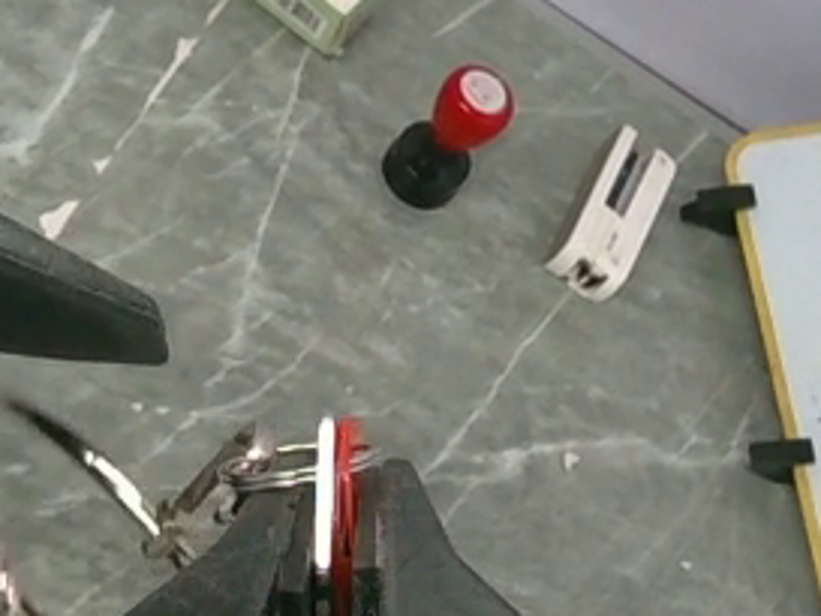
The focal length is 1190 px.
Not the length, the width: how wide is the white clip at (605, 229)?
42 mm
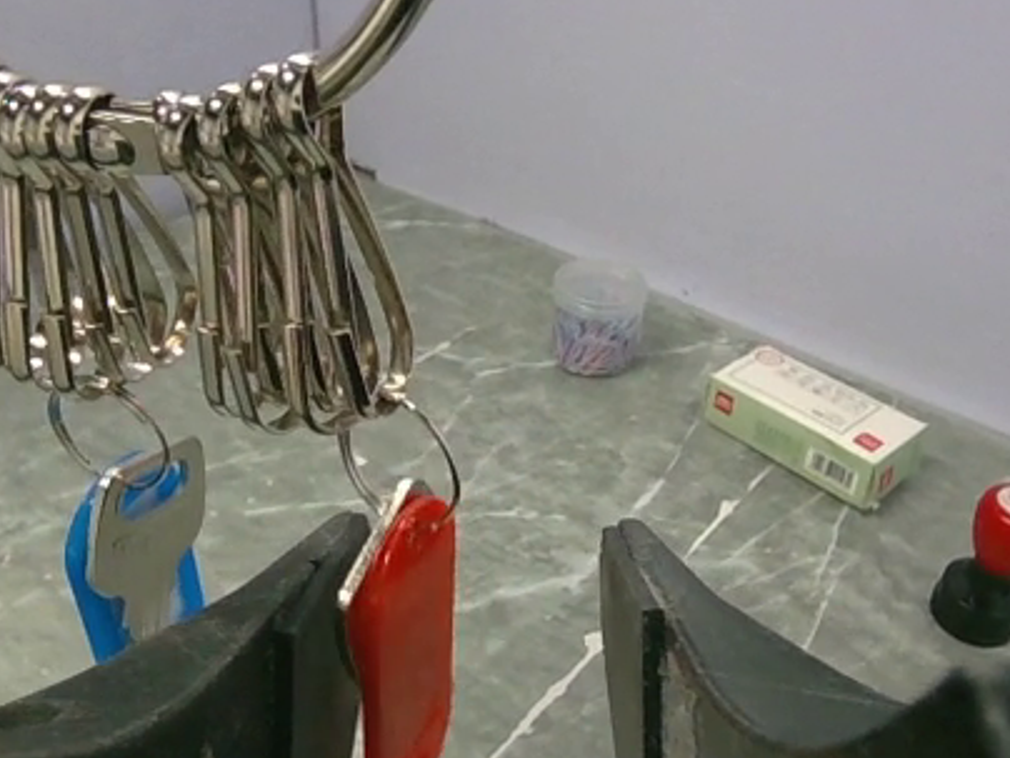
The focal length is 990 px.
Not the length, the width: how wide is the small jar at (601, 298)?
53 mm
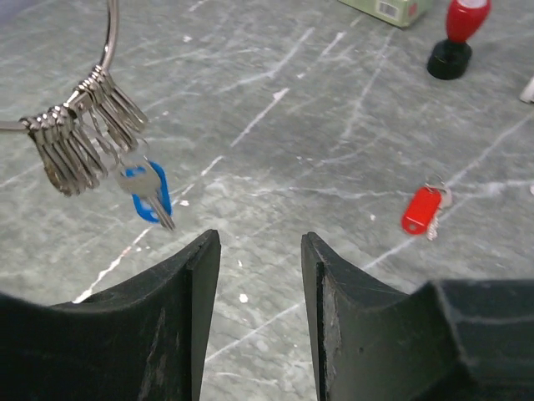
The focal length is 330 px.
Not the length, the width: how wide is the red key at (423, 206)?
21 mm
